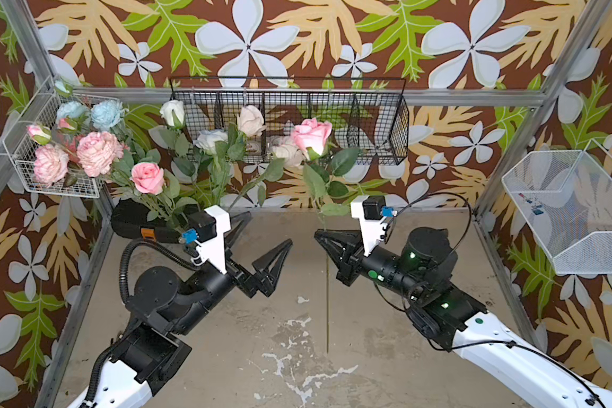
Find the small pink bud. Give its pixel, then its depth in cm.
(39, 133), 58.4 cm
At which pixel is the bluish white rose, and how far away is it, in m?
(206, 139), 0.816 m
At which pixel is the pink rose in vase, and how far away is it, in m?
(149, 178), 0.647 m
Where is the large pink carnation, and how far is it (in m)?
(97, 152), 0.624 m
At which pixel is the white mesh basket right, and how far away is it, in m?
(587, 217), 0.834 m
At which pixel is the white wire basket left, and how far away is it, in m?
(62, 144), 0.634 m
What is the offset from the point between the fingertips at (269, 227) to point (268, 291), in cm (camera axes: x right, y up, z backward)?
0.0, -9.4, 4.2
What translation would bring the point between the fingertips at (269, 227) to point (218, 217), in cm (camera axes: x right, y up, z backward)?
-6.5, 0.7, 9.4
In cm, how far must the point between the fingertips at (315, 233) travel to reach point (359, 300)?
14.0
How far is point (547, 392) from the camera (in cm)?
45.4
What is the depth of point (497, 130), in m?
1.052
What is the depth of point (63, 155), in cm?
62.6
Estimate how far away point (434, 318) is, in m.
0.561
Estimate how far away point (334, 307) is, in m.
1.016
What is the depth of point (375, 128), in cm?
103.1
